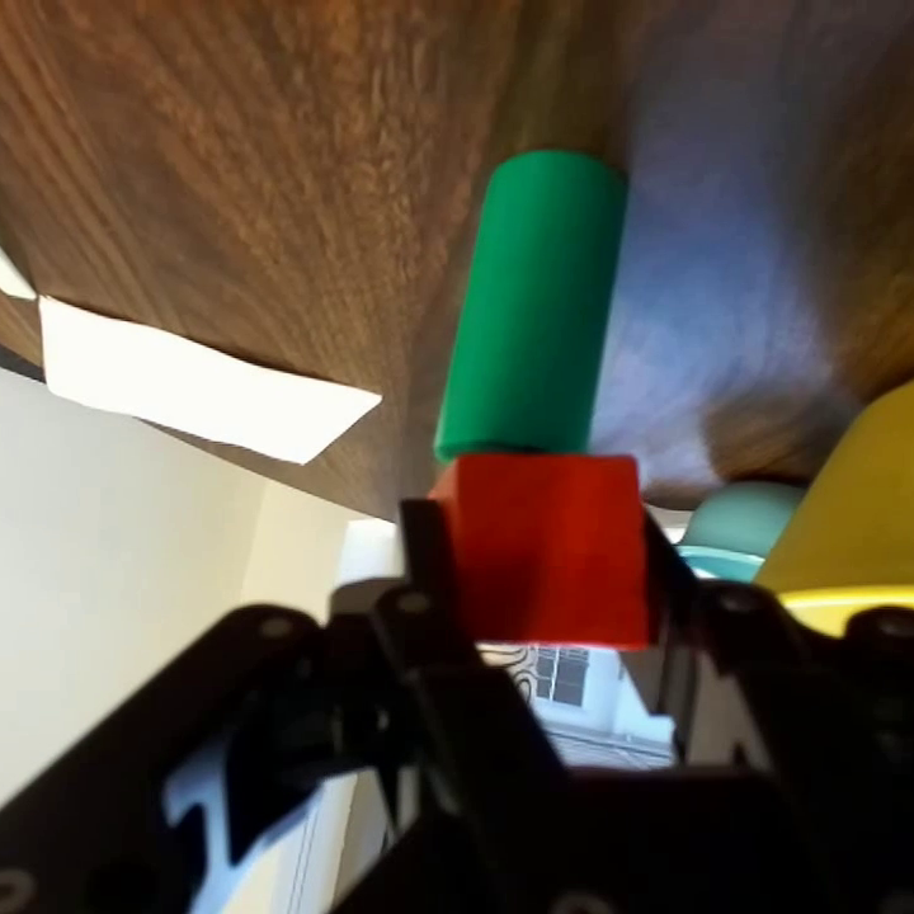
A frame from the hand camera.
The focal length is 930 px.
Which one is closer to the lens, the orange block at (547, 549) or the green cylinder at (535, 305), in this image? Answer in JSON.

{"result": "orange block"}

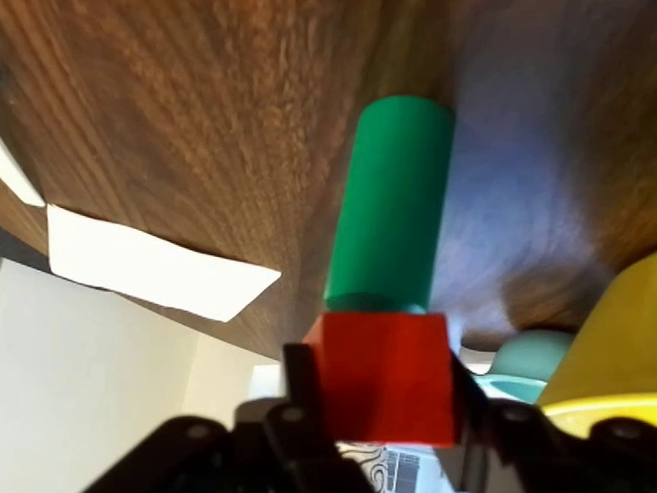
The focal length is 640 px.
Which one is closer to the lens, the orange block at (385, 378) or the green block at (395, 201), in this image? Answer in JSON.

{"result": "orange block"}

